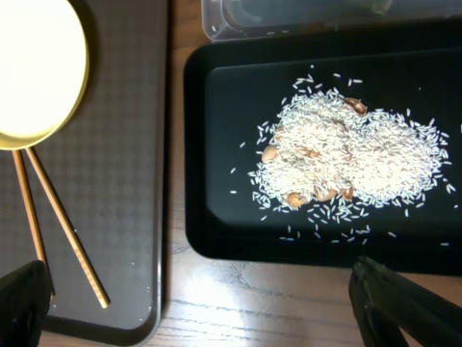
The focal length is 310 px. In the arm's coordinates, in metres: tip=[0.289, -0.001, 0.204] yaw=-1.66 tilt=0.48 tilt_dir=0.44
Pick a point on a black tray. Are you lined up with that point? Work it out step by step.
Black tray: pixel (428, 66)
Going straight down, the gripper lands at: (249, 204)
Gap right in the picture ≈ 0.146 m
Gap up in the picture ≈ 0.121 m
Picture right, in the arm's axes = (cos(yaw), sin(yaw)) = (cos(-1.66), sin(-1.66)) = (-0.089, -0.996)
Picture up, in the arm's axes = (-sin(yaw), cos(yaw)) = (0.996, -0.089)
Move = gap right * picture right + gap up * picture up = 0.146 * (-0.089, -0.996) + 0.121 * (0.996, -0.089) = (0.108, -0.156) m
New position = tip + move = (0.289, -0.001) + (0.108, -0.156) = (0.397, -0.157) m
Distance to move = sqrt(0.108^2 + (-0.156)^2) = 0.190 m
Lined up (within 0.02 m)? 0.190 >= 0.02, so no
